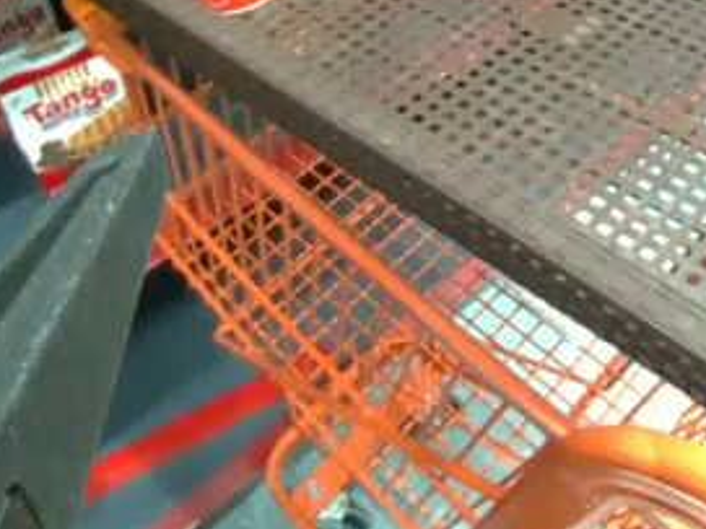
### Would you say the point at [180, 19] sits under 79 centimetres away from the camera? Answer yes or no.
Yes

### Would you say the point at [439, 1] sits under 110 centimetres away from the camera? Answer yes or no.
Yes

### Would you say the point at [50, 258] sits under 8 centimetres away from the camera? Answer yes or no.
No

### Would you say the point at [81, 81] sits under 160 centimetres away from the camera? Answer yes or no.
Yes

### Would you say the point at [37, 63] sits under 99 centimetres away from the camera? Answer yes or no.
Yes

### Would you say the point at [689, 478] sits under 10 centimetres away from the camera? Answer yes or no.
No

